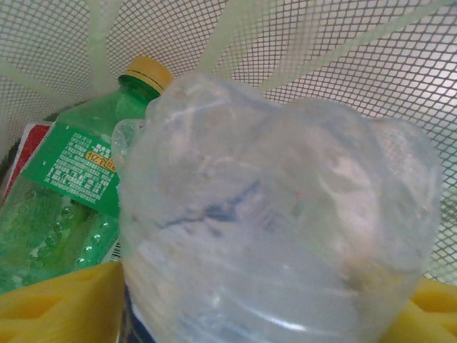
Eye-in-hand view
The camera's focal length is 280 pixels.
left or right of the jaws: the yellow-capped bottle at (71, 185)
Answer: left
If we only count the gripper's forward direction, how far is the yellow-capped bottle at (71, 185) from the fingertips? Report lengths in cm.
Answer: 5.0
